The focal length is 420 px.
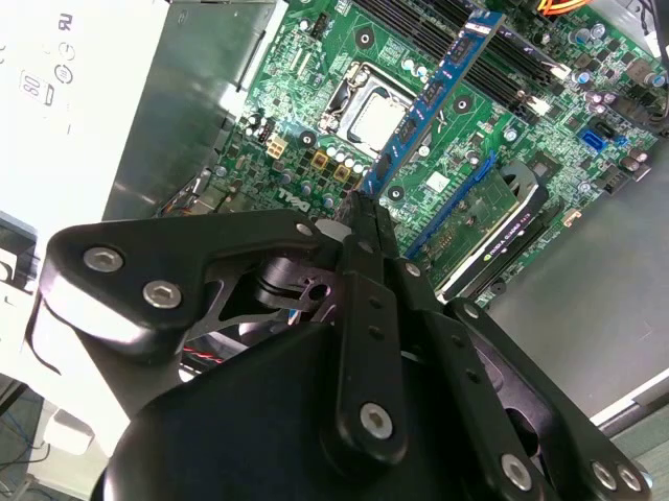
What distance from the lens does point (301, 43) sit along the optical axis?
0.859 feet

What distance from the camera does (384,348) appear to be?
3.22 inches

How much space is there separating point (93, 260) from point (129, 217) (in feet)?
0.490

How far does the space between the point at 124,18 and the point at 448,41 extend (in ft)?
0.611

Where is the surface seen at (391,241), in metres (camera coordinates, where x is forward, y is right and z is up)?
(0.146, 0.020, 0.002)

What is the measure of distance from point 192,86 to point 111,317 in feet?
0.513

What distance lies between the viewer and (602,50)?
0.241 meters

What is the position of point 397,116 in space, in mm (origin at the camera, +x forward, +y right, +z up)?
(273, 43, 86)

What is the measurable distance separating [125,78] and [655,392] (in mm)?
244

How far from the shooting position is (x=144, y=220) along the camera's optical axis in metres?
0.089

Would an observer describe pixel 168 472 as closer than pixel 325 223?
Yes

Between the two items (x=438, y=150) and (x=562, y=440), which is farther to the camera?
(x=438, y=150)

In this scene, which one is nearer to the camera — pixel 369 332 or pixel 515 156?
pixel 369 332

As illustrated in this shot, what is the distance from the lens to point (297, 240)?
110mm

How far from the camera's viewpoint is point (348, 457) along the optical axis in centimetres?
6.1

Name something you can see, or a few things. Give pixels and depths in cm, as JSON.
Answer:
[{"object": "CPU socket", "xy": [366, 110], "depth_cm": 27.3}, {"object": "expansion card", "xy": [492, 219], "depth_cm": 23.7}, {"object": "ram", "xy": [434, 93], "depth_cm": 17.6}]

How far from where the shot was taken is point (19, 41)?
141 mm

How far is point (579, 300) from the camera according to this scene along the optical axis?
265 mm
